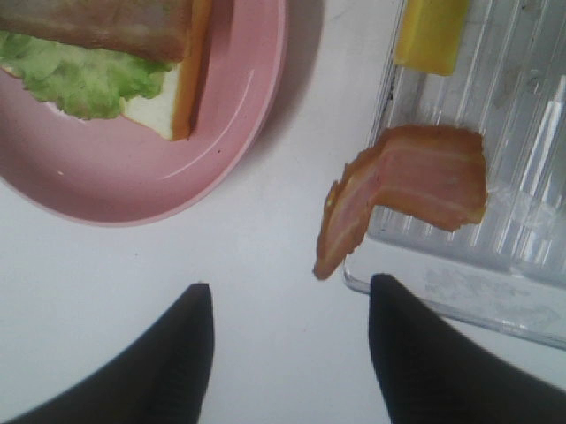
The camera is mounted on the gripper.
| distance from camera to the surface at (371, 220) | 239 mm |
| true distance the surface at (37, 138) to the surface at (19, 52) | 55 mm |
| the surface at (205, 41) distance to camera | 231 mm |
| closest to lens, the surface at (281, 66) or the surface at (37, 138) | The surface at (281, 66) |
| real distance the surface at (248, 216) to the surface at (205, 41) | 98 mm |
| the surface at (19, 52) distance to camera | 235 mm |
